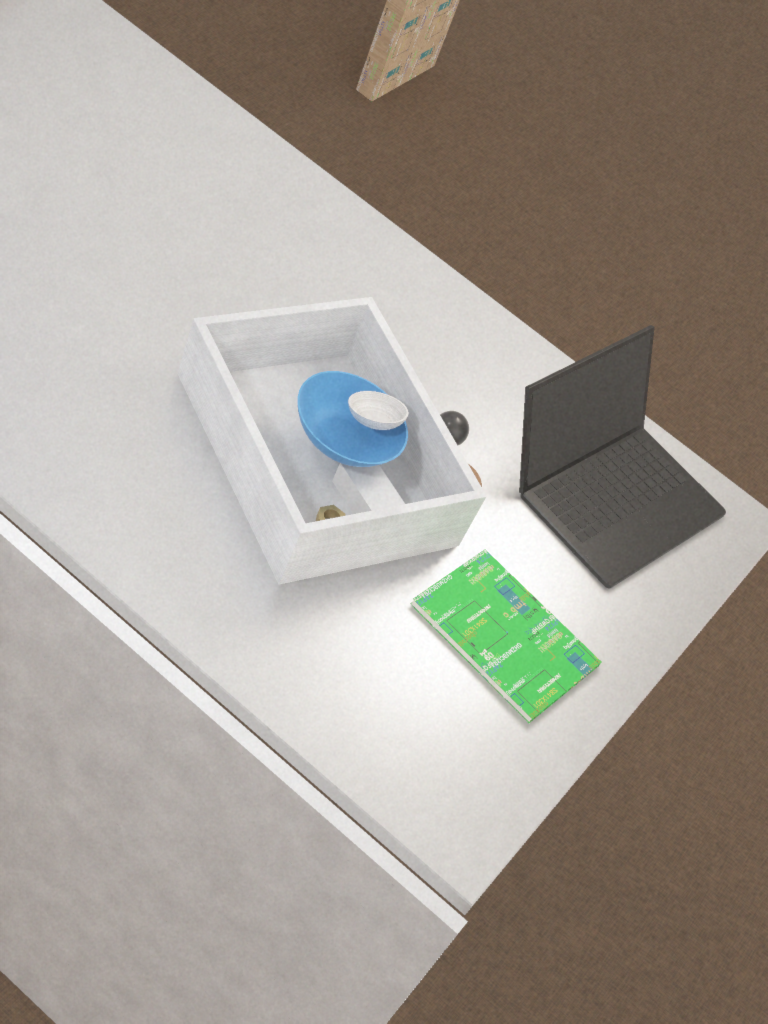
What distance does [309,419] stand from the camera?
2.34 metres

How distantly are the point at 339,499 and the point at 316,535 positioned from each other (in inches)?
7.86

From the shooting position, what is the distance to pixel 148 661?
1824 mm

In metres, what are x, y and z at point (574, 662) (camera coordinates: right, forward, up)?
(0.272, 2.276, -0.215)

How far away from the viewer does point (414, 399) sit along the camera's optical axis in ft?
7.80

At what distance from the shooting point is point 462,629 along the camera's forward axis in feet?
7.39

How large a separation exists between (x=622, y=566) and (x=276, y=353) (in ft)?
2.04

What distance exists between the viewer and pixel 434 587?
2285 millimetres

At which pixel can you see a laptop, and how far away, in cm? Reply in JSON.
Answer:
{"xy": [607, 464], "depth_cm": 254.8}

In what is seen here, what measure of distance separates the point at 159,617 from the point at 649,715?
149.5cm

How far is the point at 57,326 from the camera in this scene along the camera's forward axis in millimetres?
2397

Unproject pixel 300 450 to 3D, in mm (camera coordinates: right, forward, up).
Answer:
(-125, 2384, 92)

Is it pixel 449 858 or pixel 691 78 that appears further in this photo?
pixel 691 78

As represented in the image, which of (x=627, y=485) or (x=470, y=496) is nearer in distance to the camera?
(x=470, y=496)

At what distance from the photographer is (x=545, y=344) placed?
8.870 ft

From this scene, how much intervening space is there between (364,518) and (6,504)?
489 mm

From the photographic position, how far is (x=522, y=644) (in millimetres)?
2268

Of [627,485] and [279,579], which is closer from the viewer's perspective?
[279,579]
